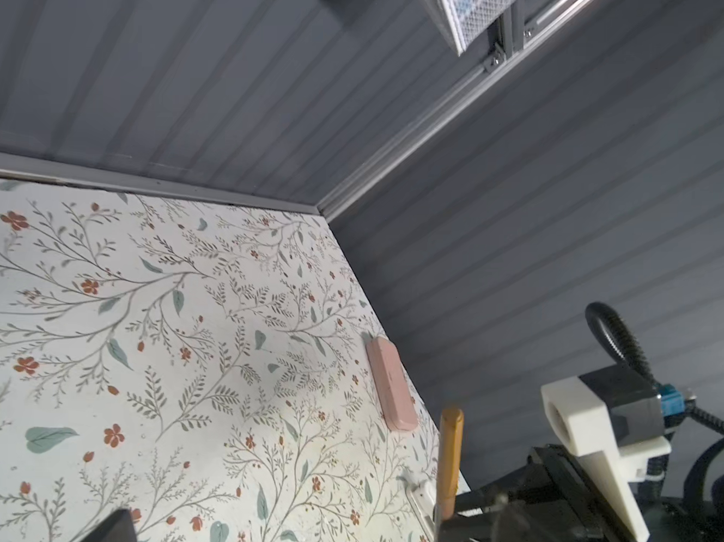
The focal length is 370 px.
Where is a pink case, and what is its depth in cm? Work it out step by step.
Position in the image: (386, 368)
Endpoints: (378, 337), (404, 431)
Size in the image = √((404 - 378)² + (431 - 337)²) = 98 px
Physical size ≈ 16.3 cm
Distance = focal length · physical size / size in the image = 370 · 16.3 / 98 = 61.5 cm
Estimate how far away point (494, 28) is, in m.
0.596
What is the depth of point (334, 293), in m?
0.698
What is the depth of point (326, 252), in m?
0.755
